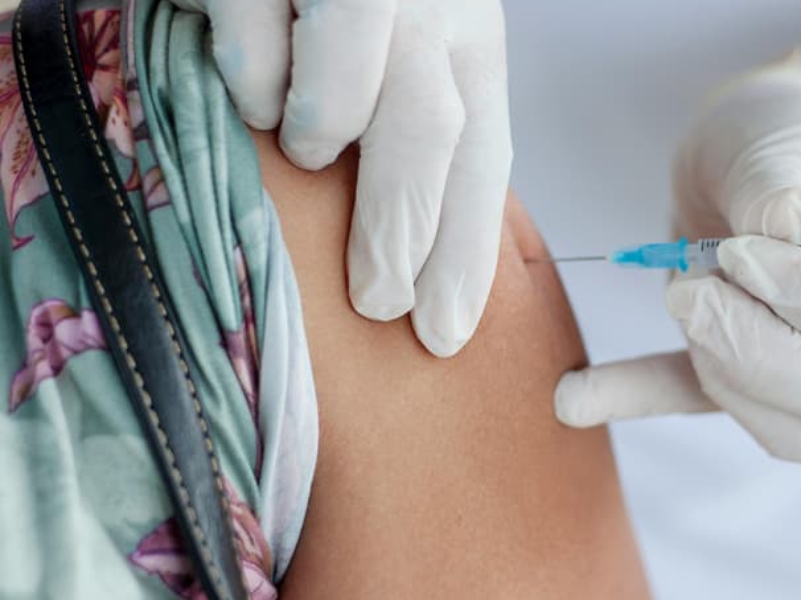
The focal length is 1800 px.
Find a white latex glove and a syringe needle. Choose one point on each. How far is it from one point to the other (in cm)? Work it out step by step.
White latex glove: pixel (350, 48), depth ≈ 40.0 cm
Syringe needle: pixel (561, 259), depth ≈ 46.5 cm
Difference in the image plane ≈ 6.7 cm
Depth difference = 46.5 − 40.0 = 6.5 cm
Distance = √(difference in the image plane² + depth difference²) = √(6.7² + 6.5²) = 9.3 cm
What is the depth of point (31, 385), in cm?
37.2
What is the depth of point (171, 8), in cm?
42.8
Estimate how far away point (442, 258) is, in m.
0.42
